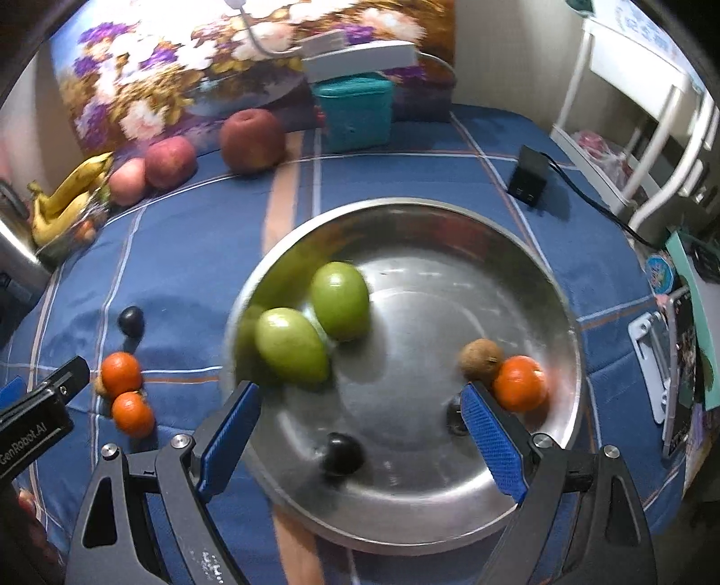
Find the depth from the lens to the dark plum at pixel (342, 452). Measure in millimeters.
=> Roughly 133 mm from the viewpoint.
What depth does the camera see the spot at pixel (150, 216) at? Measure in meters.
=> Its depth is about 0.249 m.
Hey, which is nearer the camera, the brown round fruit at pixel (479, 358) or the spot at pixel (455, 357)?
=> The brown round fruit at pixel (479, 358).
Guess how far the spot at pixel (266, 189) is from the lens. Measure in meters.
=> About 0.245 m from the camera.
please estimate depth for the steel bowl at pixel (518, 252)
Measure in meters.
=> Estimated at 0.173 m.
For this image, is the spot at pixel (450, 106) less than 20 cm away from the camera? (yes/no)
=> No.
